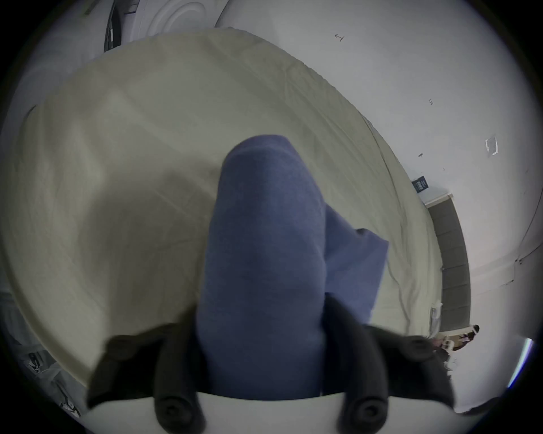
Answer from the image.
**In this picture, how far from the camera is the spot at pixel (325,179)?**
around 21.9 cm

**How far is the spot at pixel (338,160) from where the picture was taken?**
around 26.4 cm

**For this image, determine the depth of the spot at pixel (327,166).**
around 23.4 cm

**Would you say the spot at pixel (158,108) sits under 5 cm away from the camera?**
no

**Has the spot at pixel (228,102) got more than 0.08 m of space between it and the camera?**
yes

